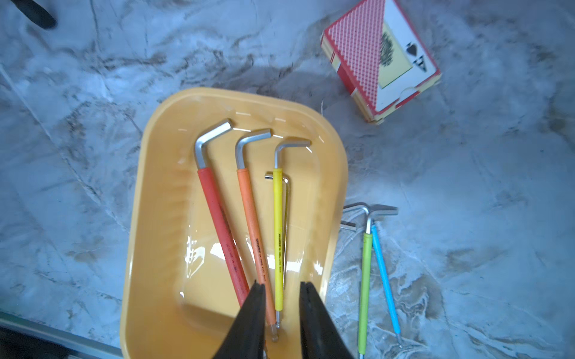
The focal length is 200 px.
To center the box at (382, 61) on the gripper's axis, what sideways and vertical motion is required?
It's 0.087 m to the right and 0.095 m up in the gripper's frame.
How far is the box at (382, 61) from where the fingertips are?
0.193 m, roughly.
